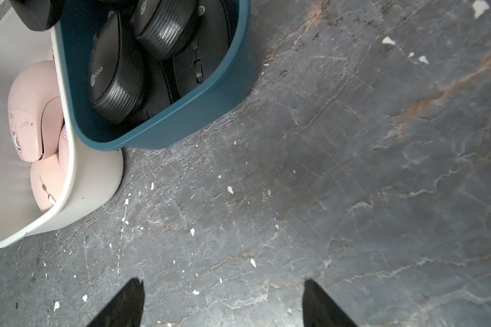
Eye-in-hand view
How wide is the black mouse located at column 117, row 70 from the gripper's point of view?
4.6 centimetres, roughly.
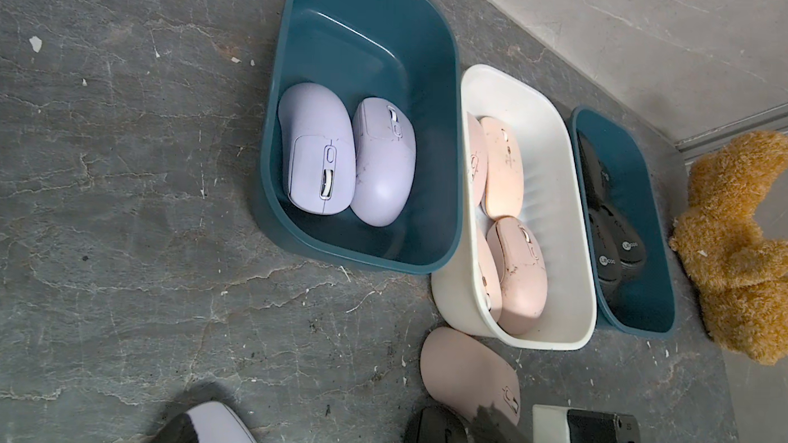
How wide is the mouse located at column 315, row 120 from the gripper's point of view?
5.6 centimetres, roughly.
